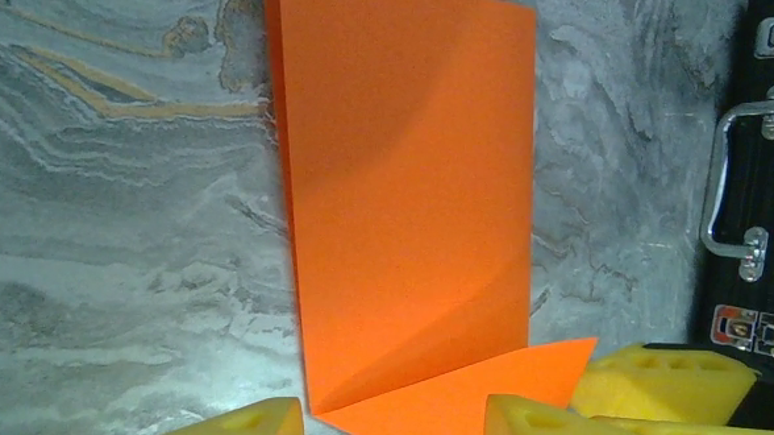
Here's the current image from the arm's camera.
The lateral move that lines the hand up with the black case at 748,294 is 240 millimetres right.
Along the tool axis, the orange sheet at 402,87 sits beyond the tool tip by 70 millimetres.
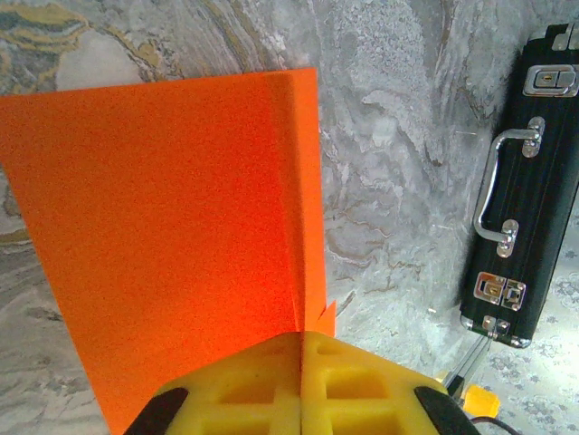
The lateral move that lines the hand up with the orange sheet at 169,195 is 35 millimetres left.
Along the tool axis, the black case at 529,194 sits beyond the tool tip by 233 millimetres.
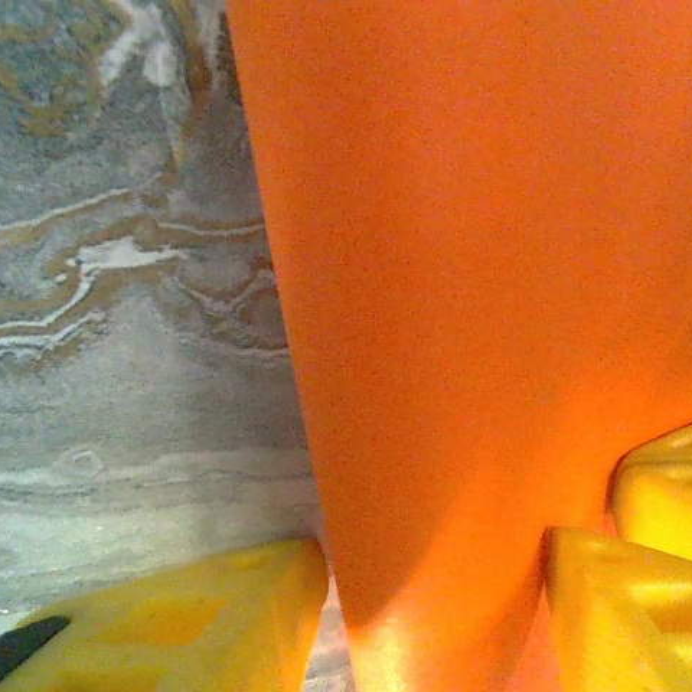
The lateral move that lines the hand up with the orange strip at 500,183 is 11 millimetres right.
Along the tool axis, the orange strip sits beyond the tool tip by 14 millimetres.
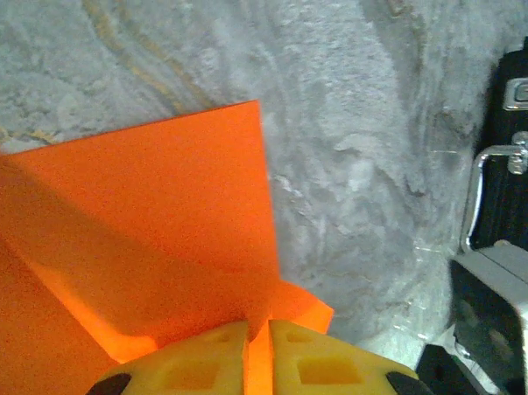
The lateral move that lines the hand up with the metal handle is 217 millimetres right.
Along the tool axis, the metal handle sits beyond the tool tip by 218 millimetres.
